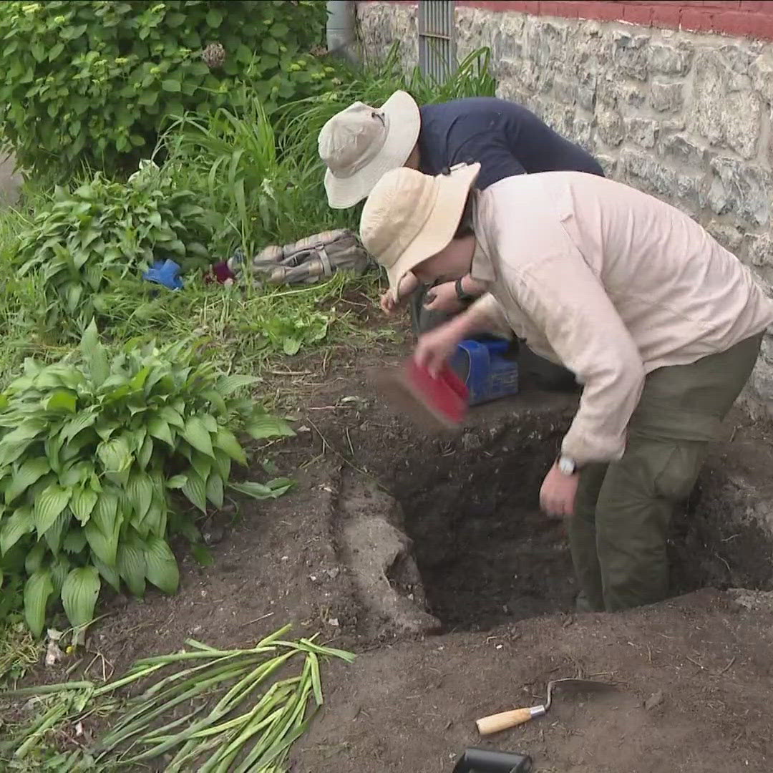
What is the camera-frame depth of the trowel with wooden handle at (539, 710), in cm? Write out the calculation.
Edges: (478, 734), (605, 679)
Physical size across the line of sight ~ 33.4 cm
Size in pixels = sqrt((605 - 478)**2 + (734 - 679)**2) = 138 px
Focal length ~ 1020 px
Distance = focal length * physical size / size in pixels = 1020 * 33.4 / 138 = 246.9 cm
